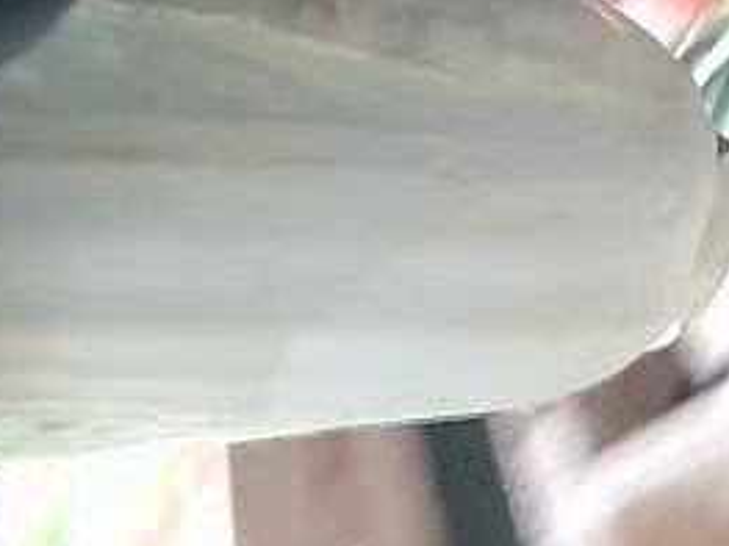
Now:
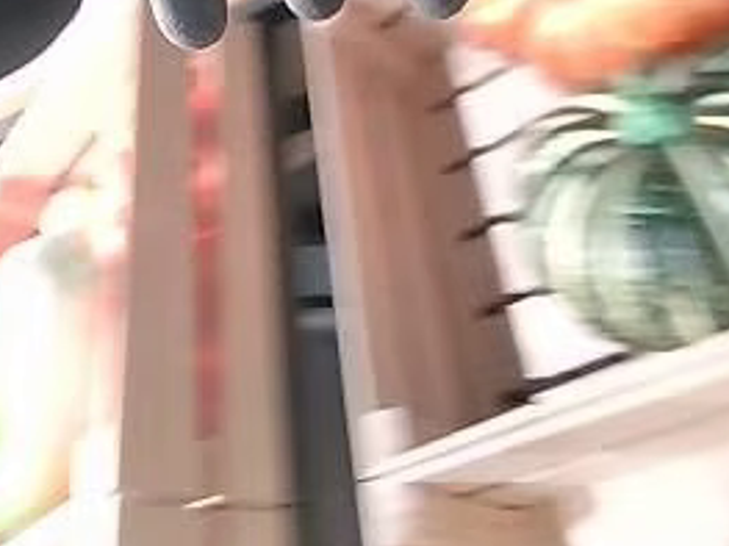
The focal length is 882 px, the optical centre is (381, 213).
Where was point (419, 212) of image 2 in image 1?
hidden
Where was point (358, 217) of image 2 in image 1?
hidden
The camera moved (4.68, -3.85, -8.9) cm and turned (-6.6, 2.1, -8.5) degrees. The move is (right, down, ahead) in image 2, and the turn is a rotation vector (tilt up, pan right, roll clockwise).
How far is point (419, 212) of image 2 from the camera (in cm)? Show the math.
Match in image 1: hidden, so can't triangulate
Depth by eye ≈ 75.2 cm
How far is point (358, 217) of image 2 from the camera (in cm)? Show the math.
Match in image 1: hidden, so can't triangulate
Depth by eye ≈ 68.0 cm
